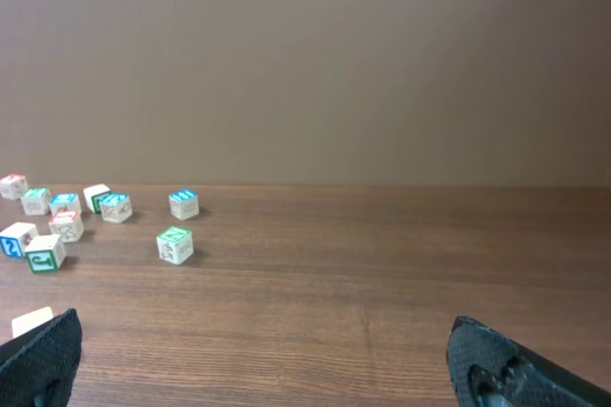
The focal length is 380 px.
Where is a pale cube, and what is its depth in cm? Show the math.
Position in the image: (176, 238)
Endpoints: (172, 226), (178, 263)
Apparent size = sqrt((178 - 172)^2 + (263 - 226)^2) = 37 px
Physical size: about 4.3 cm
Depth = focal length * physical size / apparent size = 380 * 4.3 / 37 = 44.2 cm
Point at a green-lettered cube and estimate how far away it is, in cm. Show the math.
Position in the image: (45, 252)
Endpoints: (43, 235), (47, 271)
Apparent size = sqrt((47 - 43)^2 + (271 - 235)^2) = 36 px
Physical size: about 4.1 cm
Depth = focal length * physical size / apparent size = 380 * 4.1 / 36 = 43.3 cm
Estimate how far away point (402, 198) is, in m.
0.565
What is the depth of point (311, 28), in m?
0.531
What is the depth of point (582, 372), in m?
0.293
